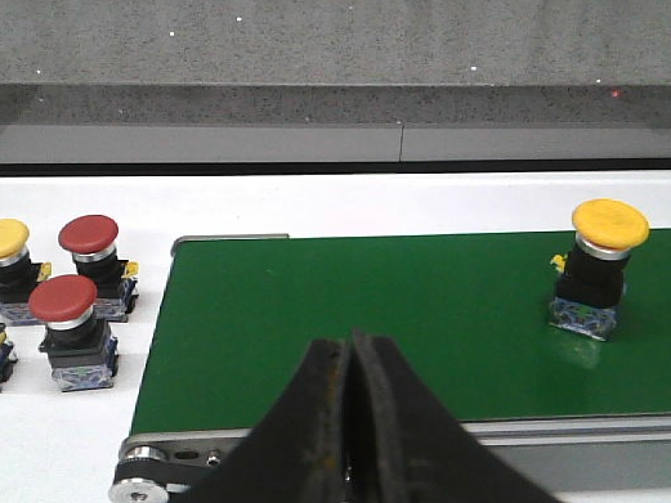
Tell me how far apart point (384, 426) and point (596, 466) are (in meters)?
0.319

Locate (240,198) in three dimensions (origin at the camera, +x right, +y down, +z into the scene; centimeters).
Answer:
(-8.8, -4.9, 58.6)

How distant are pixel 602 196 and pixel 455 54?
0.626 feet

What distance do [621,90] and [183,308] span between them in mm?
421

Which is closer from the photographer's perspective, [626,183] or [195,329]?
[195,329]

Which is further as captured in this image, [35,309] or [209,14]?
[209,14]

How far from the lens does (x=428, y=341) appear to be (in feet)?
1.201

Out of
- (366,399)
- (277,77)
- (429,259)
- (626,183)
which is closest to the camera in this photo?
(366,399)

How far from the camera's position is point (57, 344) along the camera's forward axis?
400mm

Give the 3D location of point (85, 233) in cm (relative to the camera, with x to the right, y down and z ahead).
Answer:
(-16.8, -1.2, 43.0)

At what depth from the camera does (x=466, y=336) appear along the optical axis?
0.368 meters

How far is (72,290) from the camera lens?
38.8 cm

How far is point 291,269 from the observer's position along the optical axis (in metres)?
0.415

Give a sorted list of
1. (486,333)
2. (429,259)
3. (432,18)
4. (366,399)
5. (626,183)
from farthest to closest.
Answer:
(432,18)
(626,183)
(429,259)
(486,333)
(366,399)

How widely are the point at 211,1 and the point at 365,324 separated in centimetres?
48.7

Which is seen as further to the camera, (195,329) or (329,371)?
(195,329)

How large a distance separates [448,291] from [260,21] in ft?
1.331

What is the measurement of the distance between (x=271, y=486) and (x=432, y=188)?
0.545 metres

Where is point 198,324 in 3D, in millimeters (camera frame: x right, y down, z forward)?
(-81, 43, 378)

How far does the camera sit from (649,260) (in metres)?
0.415

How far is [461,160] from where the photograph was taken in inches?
24.16

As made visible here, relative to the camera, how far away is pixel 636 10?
0.679 m

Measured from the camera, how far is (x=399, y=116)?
22.74 inches
